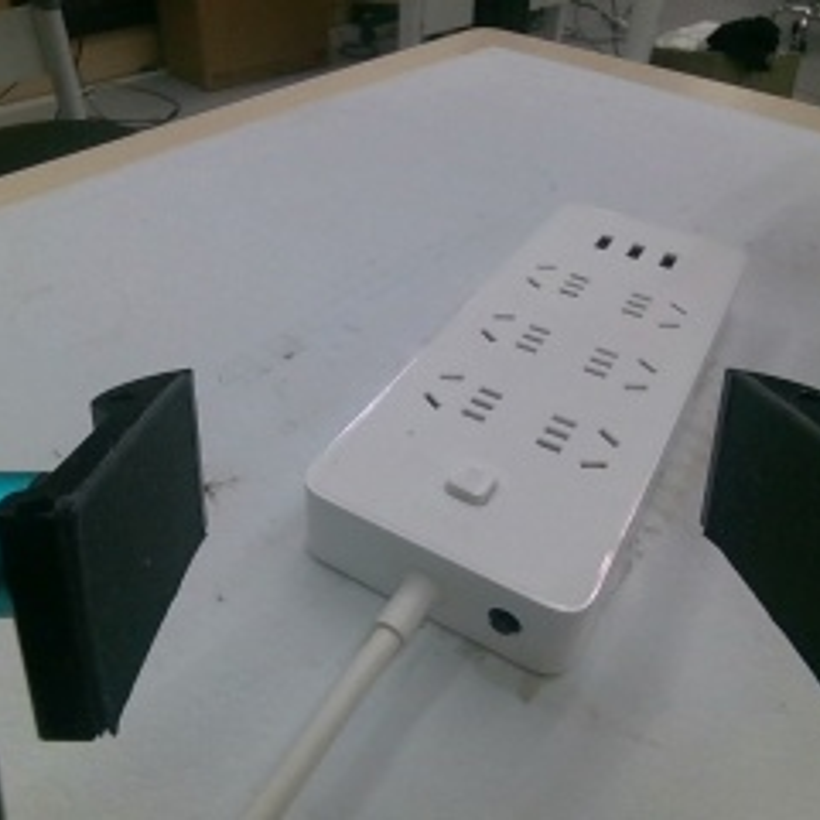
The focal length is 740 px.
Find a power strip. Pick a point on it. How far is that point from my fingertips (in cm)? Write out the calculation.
Where the fingertips would meet: pixel (453, 459), depth ≈ 11.4 cm
Power strip: pixel (483, 480), depth ≈ 20.9 cm
Forward = object depth − fingertip depth = 20.9 − 11.4 = 9.5 cm
Right of the fingertips ≈ 1.7 cm
Down from the fingertips ≈ 1.2 cm
Straight-line distance = √(forward² + right² + down²) = √(9.5² + 1.7² + 1.2²) = 9.7 cm
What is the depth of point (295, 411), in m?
0.277
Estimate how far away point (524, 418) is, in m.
0.232
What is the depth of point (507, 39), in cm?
66.4
